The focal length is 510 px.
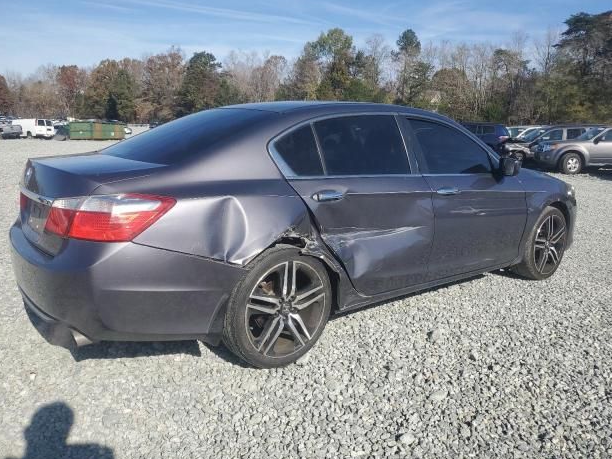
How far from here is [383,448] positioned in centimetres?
241

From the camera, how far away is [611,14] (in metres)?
44.3

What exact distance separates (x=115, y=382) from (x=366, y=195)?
1885 millimetres

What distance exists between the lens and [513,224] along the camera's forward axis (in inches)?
174

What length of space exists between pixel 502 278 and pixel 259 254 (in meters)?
3.02

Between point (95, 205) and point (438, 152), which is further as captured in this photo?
point (438, 152)

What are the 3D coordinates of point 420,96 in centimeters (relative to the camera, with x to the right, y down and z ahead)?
(1238, -1438, 5516)

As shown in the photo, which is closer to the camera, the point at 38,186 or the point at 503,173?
the point at 38,186

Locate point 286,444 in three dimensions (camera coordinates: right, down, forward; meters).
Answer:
(-0.09, 1.02, 2.43)

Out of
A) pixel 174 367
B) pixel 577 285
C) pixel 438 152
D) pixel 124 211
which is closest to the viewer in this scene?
pixel 124 211

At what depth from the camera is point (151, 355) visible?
321cm

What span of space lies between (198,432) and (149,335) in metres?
0.56

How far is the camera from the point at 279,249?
296 cm

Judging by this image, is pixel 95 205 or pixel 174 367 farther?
pixel 174 367

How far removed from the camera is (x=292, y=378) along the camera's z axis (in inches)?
119

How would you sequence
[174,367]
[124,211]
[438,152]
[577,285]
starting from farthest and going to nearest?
[577,285], [438,152], [174,367], [124,211]

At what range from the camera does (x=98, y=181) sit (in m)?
2.61

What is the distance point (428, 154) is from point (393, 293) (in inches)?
43.2

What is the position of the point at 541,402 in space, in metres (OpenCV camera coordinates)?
(1.31, 0.96, 2.82)

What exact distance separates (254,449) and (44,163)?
203 cm

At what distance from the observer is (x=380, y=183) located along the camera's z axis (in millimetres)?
3447

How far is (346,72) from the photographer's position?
5458cm

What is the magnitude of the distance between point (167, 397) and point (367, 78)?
62.8m
